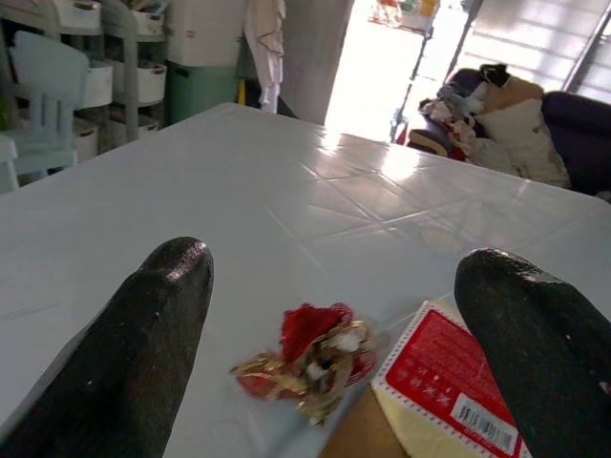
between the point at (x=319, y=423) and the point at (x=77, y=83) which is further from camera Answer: point at (x=77, y=83)
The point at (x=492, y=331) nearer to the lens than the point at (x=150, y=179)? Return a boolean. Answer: true
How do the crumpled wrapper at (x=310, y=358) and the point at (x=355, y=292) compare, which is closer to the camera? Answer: crumpled wrapper at (x=310, y=358)
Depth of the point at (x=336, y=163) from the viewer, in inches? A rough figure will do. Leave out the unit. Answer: 22
